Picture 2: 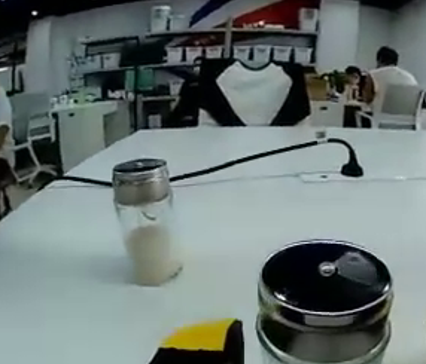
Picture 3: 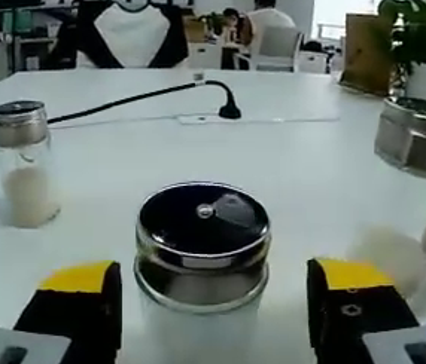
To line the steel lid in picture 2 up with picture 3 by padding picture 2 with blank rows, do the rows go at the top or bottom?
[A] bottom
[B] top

A

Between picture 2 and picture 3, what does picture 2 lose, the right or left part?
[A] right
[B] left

A

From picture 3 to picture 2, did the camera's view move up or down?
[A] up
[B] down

A

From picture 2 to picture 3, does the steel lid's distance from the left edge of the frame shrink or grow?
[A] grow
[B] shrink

B

